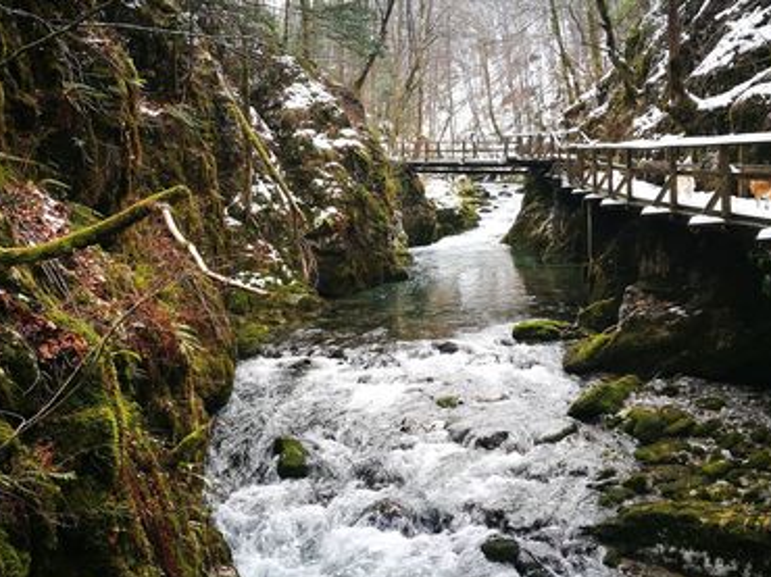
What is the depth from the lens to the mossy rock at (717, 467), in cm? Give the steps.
Edges: (700, 468), (732, 468)
Physical size parallel to the image plane ≈ 35.6 cm
Size in pixels = 732 - 700 = 32 px
Focal length ≈ 740 px
Distance = focal length · physical size / size in pixels = 740 · 35.6 / 32 = 823.2 cm
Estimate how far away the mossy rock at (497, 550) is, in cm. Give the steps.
Edges: (480, 549), (520, 549)
Physical size parallel to the image plane ≈ 39.9 cm
Size in pixels = 520 - 480 = 40 px
Distance = focal length · physical size / size in pixels = 740 · 39.9 / 40 = 738.1 cm
